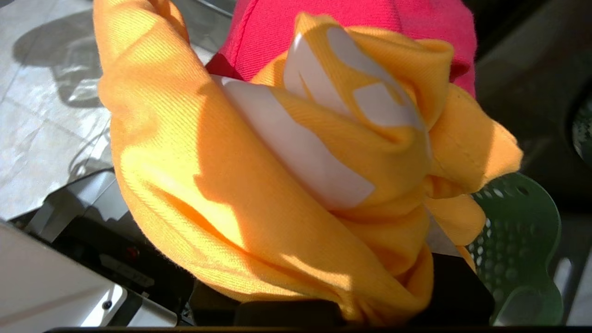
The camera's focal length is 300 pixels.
Operator: 800 mm — is the point at (114, 261) closer than that to the camera?
Robot: yes
Operator: 400 mm — is the point at (132, 274) closer than that to the camera?
Robot: no
Operator: 500 mm — is the point at (103, 138) closer than that to the camera?
Robot: no
Operator: 900 mm — is the point at (143, 252) closer than that to the camera?
Robot: yes
Operator: 1000 mm — is the point at (99, 257) closer than that to the camera?
Robot: yes
Operator: If you measured straight from the point at (143, 252) to the point at (114, 261) with a ruler, what would you get? Roughly is fine.
Robot: 56 mm
Operator: Now find how far the point at (103, 138) is from the point at (132, 274). Roughly is fine.
Robot: 482 mm
